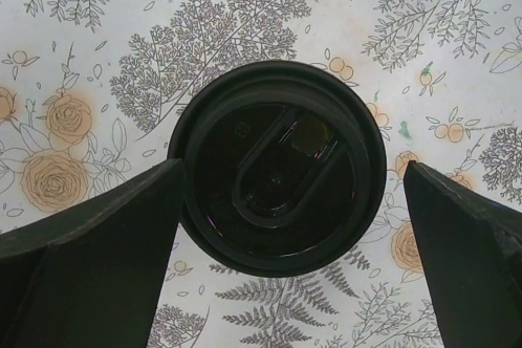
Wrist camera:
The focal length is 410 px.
[INFO] lateral gap from the gripper to the black lid (inches): left by 0.2
[INFO] the black lid ahead of fingertips along the tool axis (inches): 0.5
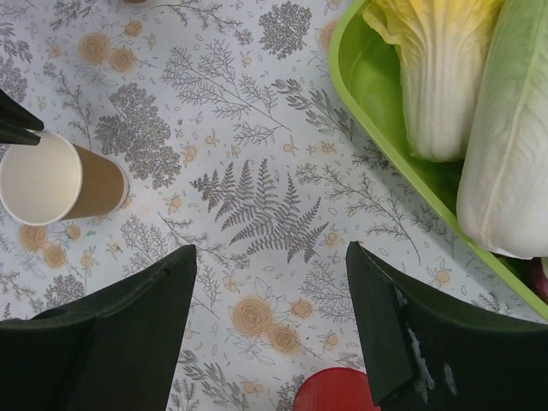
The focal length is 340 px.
[INFO] lateral gap from the gripper to the green bowl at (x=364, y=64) (inches): right by 3.7
[INFO] the paper cup at (x=54, y=180) ahead of fingertips along the tool axis (inches): 5.2
